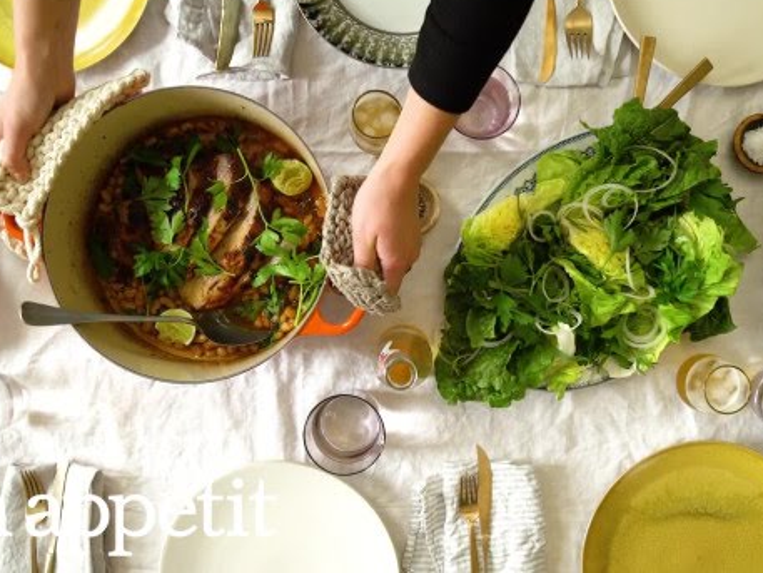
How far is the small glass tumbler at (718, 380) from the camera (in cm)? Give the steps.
Edge pixels: (675, 383), (751, 383)
Physical span across the view: about 10.6 cm
Apparent span = 751 - 675 = 76 px
Focal length: about 750 px
Depth = focal length * physical span / apparent span = 750 * 10.6 / 76 = 104.6 cm
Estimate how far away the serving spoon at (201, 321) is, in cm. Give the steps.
Edge pixels: (21, 309), (270, 332)
Physical span across the view: about 31.0 cm
Apparent span = sqrt((270 - 21)^2 + (332 - 309)^2) = 250 px
Depth = focal length * physical span / apparent span = 750 * 31.0 / 250 = 93.0 cm
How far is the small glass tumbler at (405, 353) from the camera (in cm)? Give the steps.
Edge pixels: (403, 324), (403, 390)
Physical span across the view: about 9.1 cm
Apparent span = 390 - 324 = 66 px
Depth = focal length * physical span / apparent span = 750 * 9.1 / 66 = 103.4 cm
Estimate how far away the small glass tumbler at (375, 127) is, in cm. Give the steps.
Edge pixels: (386, 91), (358, 147)
Physical span across the view: about 8.8 cm
Apparent span = sqrt((386 - 358)^2 + (147 - 91)^2) = 63 px
Depth = focal length * physical span / apparent span = 750 * 8.8 / 63 = 104.8 cm
